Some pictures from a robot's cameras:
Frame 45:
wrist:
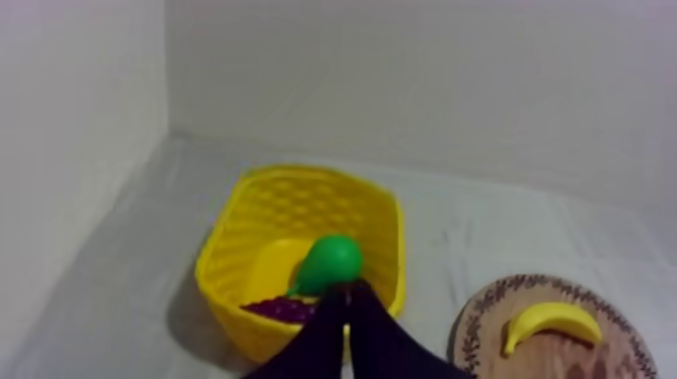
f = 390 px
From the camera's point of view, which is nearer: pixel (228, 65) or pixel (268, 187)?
pixel (268, 187)

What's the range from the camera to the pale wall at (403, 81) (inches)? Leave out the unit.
24.2

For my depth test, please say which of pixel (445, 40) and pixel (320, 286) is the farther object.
pixel (445, 40)

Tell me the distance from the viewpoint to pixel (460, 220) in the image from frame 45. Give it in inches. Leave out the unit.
23.2

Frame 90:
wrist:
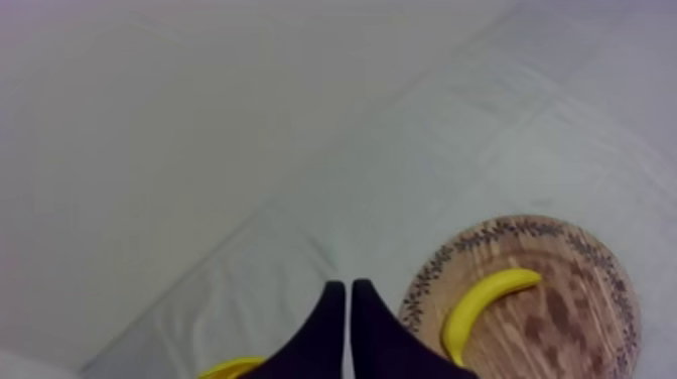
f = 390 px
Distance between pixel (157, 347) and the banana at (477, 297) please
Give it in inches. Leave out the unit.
20.8

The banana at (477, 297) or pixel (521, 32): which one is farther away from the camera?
pixel (521, 32)

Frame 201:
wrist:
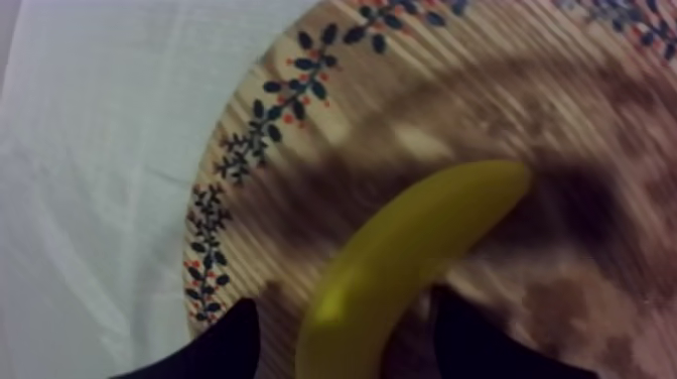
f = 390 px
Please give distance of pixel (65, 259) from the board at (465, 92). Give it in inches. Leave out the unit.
11.5

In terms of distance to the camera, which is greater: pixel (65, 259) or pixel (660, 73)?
pixel (65, 259)

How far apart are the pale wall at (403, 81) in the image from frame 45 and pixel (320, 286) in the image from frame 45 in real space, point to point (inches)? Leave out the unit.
14.3

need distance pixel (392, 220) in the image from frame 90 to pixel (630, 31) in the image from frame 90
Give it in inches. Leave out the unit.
27.0

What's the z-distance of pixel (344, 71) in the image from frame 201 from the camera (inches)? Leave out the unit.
6.2

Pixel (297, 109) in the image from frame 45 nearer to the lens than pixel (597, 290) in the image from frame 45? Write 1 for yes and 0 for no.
0

